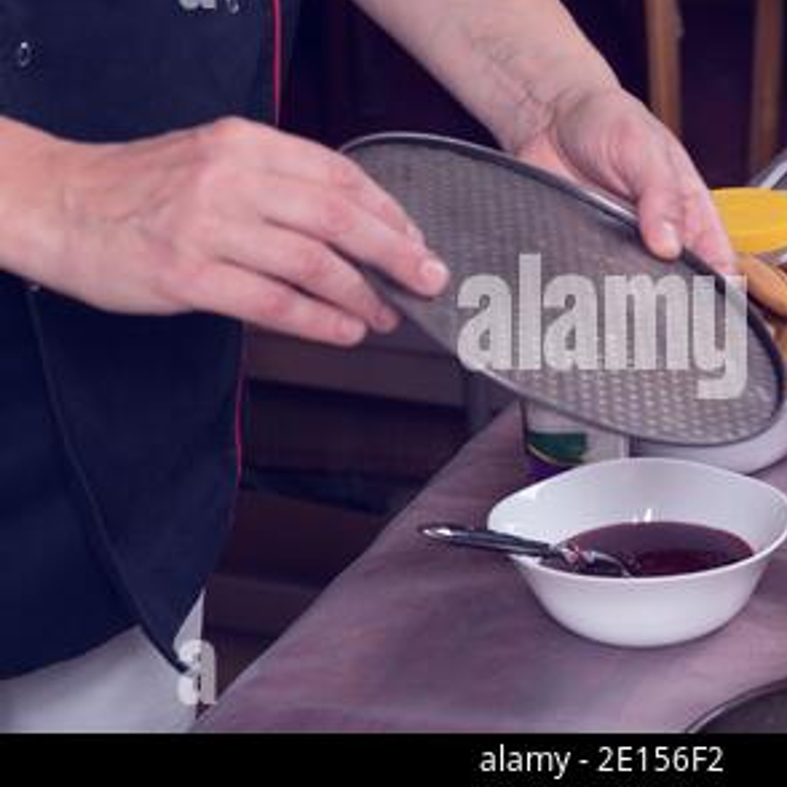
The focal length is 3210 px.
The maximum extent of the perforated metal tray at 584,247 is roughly 0.25 m.
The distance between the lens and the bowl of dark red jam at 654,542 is 1.75 m.
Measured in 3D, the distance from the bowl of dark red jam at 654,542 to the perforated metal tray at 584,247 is 0.20 m.
